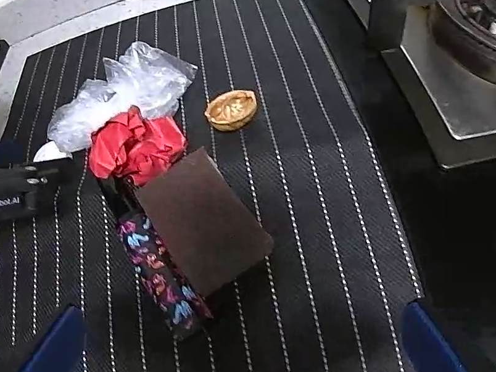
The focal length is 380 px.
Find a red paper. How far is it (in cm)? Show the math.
Pixel: (134, 147)
Endpoints: (113, 118), (154, 178)
Apparent size = sqrt((154 - 113)^2 + (178 - 118)^2) = 73 px
Actual size ≈ 4.4 cm
Distance = focal length * actual size / apparent size = 380 * 4.4 / 73 = 22.9 cm
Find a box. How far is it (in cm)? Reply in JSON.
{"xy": [173, 285], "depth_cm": 19.6}
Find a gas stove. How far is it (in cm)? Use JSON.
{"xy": [493, 40], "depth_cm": 21.7}
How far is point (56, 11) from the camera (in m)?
0.369
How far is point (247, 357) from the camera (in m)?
0.195
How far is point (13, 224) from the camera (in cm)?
25.8
